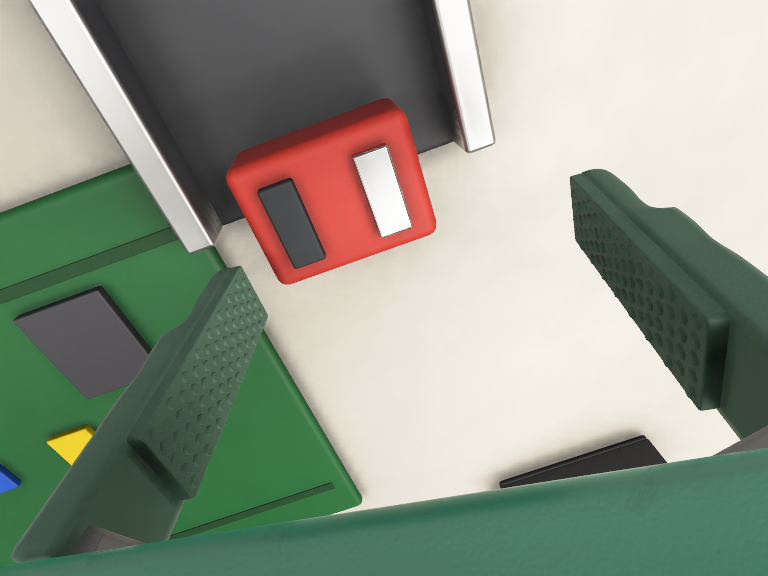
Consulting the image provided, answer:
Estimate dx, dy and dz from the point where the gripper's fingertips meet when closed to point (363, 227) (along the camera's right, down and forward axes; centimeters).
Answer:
(-1.3, -1.0, 1.2)

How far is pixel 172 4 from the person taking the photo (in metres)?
0.150

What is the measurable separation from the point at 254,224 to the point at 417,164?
0.058 meters

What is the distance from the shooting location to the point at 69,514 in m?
0.078

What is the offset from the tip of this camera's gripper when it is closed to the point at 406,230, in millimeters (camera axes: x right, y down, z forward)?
(2, -9, 15)

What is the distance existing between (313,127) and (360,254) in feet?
0.154

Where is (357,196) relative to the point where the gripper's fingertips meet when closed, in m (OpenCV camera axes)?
(-0.015, -0.020, 0.007)

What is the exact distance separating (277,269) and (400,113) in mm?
68

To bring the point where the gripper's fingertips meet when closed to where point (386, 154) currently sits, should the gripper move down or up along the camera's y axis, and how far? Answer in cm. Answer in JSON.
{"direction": "up", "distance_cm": 3.1}

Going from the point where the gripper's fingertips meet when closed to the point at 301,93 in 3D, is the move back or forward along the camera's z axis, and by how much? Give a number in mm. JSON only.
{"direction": "forward", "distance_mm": 22}

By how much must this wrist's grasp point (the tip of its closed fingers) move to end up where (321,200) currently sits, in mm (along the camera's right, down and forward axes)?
(-27, -18, 6)

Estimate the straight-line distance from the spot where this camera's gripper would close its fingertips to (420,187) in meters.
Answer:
0.025

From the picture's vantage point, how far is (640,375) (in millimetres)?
280

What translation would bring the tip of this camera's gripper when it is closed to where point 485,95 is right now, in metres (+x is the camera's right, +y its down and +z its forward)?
(0.029, -0.056, 0.012)

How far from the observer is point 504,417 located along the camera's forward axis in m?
0.282

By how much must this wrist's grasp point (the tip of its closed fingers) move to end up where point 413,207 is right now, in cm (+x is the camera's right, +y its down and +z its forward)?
(0.4, -1.7, 1.1)

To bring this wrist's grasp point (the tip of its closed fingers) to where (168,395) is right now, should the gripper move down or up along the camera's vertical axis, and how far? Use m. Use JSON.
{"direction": "down", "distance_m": 0.035}

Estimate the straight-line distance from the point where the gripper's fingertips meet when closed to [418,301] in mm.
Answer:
88

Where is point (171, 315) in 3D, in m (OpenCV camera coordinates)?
(-0.097, 0.013, 0.207)

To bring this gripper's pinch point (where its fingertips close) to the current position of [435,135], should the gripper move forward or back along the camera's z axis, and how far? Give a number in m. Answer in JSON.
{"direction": "forward", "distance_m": 0.037}
